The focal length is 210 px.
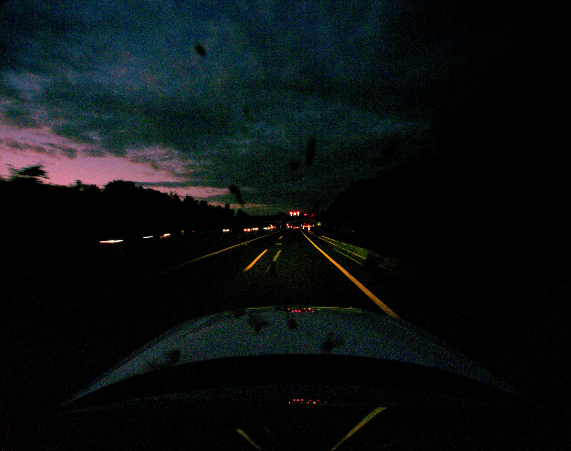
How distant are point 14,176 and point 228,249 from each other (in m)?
46.5

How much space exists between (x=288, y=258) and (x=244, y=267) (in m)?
2.62

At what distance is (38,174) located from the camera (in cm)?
3497

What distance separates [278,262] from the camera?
886 centimetres

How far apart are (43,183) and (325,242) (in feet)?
157

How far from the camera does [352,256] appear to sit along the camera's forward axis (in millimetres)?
10126

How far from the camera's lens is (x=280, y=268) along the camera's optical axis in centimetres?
773

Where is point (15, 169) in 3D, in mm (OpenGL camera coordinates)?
(-44701, 8887, -34819)

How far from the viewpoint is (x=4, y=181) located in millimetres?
35155

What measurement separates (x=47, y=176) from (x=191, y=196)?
135 ft

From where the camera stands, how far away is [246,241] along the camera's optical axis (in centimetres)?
2175

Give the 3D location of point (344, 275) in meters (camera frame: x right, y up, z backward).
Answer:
(1.67, -1.54, -6.48)

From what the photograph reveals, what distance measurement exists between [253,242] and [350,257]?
38.3ft

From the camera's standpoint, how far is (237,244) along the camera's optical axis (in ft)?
60.2

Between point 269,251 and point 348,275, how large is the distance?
23.3ft

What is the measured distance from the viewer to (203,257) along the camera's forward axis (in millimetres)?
10898

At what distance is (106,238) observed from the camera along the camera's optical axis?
36820 mm

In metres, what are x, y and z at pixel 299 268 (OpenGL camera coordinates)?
(0.35, -1.55, -7.57)
